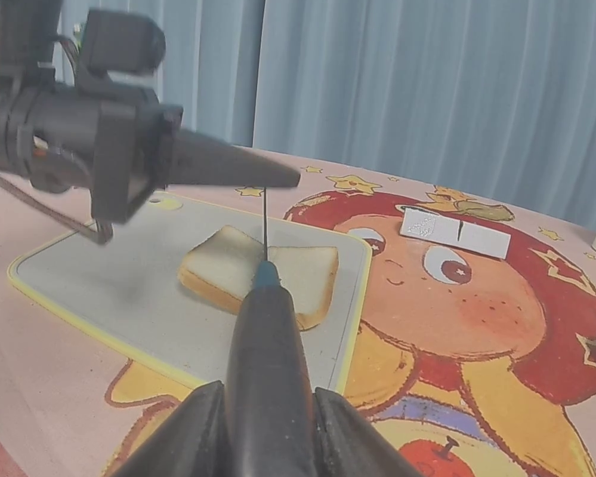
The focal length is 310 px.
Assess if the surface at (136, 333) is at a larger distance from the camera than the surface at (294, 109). no
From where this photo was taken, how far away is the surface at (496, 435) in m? approximately 0.128 m
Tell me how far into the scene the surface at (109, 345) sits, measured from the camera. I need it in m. approximately 0.147 m
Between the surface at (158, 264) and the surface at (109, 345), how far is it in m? approximately 0.081 m
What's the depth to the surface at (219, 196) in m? approximately 0.359 m
